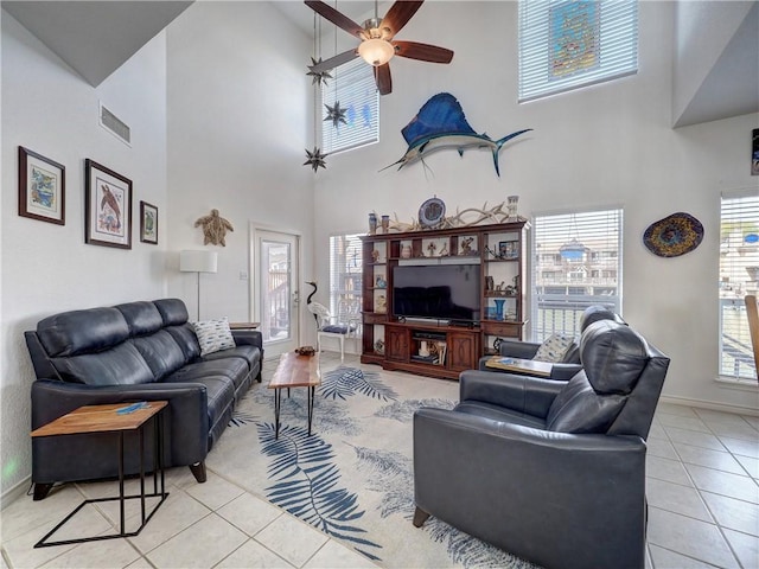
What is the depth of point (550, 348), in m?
2.90
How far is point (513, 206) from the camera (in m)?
3.97
